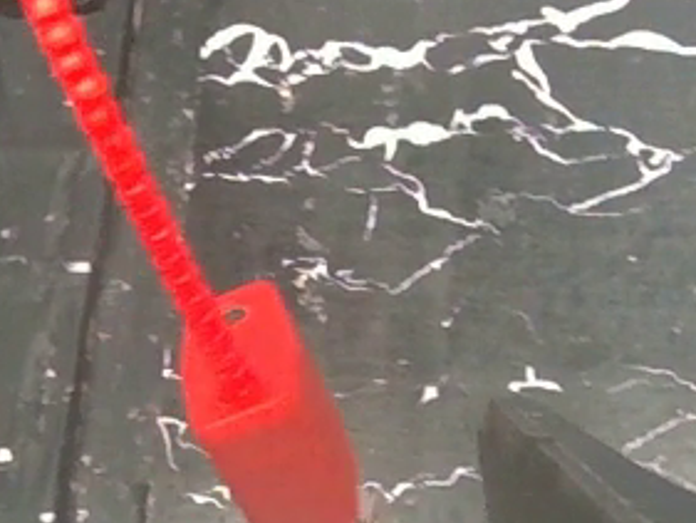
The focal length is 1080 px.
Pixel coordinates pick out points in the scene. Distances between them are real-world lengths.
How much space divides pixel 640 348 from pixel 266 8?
196 mm

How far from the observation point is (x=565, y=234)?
382 mm

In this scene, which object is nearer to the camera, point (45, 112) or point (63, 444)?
point (63, 444)

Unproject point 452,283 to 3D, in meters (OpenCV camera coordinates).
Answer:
(0.035, 0.008, 0.384)

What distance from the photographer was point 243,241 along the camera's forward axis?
15.84 inches

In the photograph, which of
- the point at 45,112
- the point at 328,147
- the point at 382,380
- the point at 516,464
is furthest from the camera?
the point at 45,112

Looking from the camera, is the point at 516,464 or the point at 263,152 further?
the point at 263,152

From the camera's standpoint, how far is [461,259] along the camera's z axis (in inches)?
15.18

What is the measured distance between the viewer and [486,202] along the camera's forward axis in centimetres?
39.1

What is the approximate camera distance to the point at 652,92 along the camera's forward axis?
39.4 cm

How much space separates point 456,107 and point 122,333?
5.96 inches

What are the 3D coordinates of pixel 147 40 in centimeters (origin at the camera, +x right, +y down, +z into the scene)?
(-8.4, -9.1, 44.2)

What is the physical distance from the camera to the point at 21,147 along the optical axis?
0.435 metres

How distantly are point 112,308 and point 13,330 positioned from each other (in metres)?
0.041

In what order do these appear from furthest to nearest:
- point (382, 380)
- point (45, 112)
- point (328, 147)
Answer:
1. point (45, 112)
2. point (328, 147)
3. point (382, 380)

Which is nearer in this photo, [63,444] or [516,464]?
[516,464]

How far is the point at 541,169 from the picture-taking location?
0.392 metres

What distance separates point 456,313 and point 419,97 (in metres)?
0.085

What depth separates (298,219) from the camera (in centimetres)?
40.2

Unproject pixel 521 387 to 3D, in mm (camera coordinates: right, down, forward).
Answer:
(57, 42, 367)

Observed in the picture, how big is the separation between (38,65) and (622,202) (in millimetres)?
243

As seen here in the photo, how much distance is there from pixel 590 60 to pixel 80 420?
0.757 feet

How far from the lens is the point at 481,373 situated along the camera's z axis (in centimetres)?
37.2
